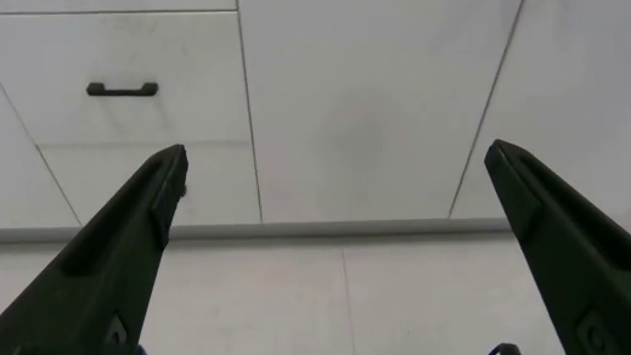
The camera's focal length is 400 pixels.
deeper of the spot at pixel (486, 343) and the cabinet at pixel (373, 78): The spot at pixel (486, 343)
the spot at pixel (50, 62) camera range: 0.578 metres
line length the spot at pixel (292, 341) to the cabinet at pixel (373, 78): 0.486 metres
